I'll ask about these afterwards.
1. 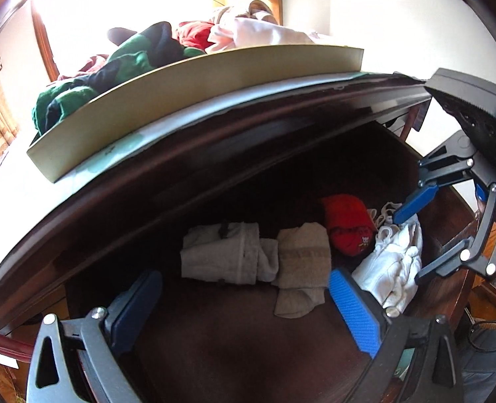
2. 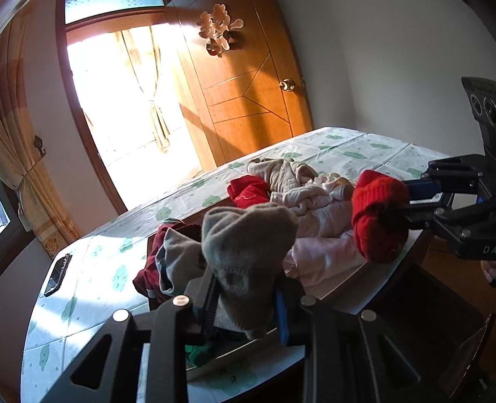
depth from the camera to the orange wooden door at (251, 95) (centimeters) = 98.1
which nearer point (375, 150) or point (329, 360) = point (329, 360)
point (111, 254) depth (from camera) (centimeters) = 34.3
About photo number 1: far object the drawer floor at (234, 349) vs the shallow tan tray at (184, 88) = drawer floor
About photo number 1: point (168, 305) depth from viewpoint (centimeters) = 16.1
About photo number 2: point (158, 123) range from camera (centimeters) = 234.7
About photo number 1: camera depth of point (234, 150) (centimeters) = 10.5
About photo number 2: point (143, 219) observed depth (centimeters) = 44.3
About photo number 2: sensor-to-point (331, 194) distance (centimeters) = 20.0
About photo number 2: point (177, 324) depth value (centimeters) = 6.0
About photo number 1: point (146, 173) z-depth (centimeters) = 8.0
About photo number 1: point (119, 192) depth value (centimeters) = 7.7
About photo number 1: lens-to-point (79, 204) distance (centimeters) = 6.7
